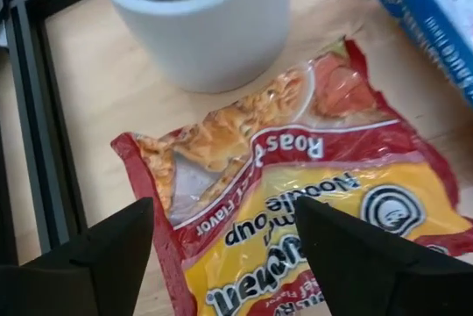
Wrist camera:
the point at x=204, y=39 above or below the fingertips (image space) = Above.
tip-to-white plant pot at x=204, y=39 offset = 0.7 cm to the left / 6.3 cm up / 4.4 cm forward.
